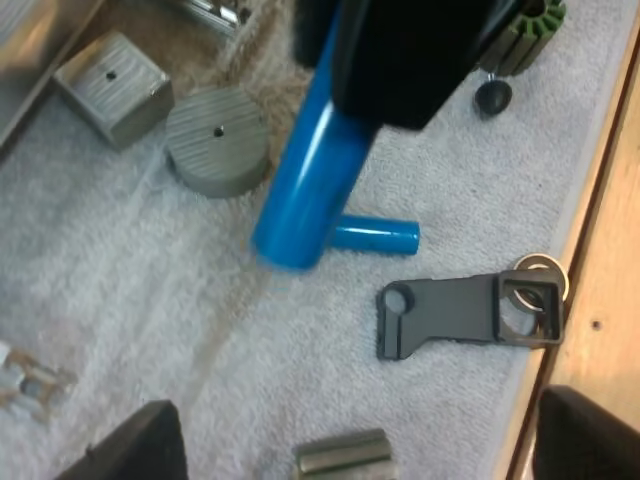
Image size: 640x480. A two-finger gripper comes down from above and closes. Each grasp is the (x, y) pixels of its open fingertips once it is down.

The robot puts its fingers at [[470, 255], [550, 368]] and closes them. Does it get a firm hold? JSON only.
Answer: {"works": true}

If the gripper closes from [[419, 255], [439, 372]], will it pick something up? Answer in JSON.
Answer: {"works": true}

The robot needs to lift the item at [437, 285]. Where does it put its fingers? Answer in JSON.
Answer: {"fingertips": [[455, 258], [472, 369]]}

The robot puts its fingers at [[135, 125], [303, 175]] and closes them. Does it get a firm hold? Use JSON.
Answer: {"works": false, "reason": "blocked"}

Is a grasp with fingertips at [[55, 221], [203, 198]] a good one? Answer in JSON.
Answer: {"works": false, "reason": "finger_hits_object"}

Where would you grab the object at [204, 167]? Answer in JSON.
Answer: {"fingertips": [[148, 157], [287, 144]]}

